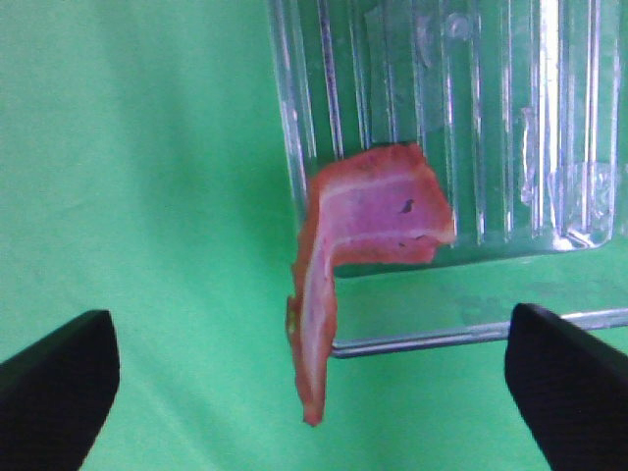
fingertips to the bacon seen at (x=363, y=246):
82 millimeters
